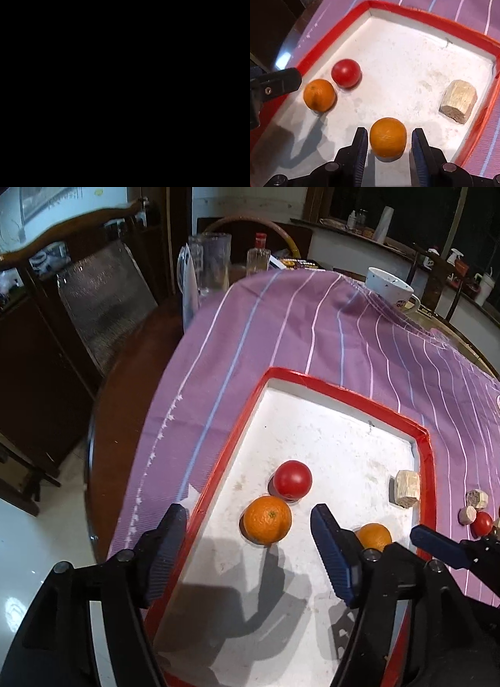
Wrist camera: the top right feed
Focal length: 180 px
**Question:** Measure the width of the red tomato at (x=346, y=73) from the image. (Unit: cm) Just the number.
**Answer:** 3.2

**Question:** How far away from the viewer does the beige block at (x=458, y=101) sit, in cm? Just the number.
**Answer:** 14.4

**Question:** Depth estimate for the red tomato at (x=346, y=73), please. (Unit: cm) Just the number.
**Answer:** 18.5

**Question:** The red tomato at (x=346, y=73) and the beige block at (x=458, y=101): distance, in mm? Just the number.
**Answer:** 114

